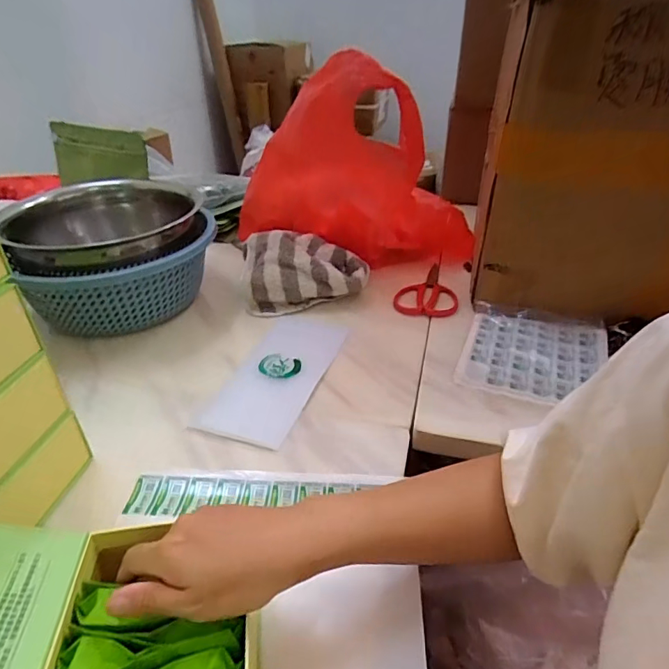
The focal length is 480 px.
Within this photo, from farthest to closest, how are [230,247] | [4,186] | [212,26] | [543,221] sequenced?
[212,26]
[4,186]
[230,247]
[543,221]

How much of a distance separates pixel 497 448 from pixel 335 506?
0.832 feet

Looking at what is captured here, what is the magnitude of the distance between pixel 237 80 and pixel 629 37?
2073mm

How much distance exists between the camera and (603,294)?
0.655 metres

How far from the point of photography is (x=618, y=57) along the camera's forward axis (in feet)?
1.638

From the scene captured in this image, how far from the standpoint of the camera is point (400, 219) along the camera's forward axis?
0.820 m

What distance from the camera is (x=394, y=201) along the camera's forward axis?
0.791 metres

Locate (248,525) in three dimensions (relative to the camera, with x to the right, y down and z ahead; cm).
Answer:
(-5.4, 12.0, 29.8)

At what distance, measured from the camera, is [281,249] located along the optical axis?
72.4 centimetres

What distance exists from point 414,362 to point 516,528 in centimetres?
30.0

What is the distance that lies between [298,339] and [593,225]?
0.413 meters

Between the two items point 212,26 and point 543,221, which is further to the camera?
point 212,26

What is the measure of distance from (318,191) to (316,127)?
0.101m

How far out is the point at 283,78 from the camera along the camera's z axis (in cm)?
202.9

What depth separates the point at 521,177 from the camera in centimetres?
61.7

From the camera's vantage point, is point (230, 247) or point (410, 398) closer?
point (410, 398)

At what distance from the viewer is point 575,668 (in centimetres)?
87.9

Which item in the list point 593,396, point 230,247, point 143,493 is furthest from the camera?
point 230,247

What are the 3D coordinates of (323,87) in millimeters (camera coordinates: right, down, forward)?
(-16, -346, 669)

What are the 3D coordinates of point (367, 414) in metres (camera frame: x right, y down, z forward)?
(0.038, 0.093, 0.551)

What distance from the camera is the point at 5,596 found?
0.302 meters

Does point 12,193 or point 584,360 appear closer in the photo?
point 584,360

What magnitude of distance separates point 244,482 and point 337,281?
36.2cm
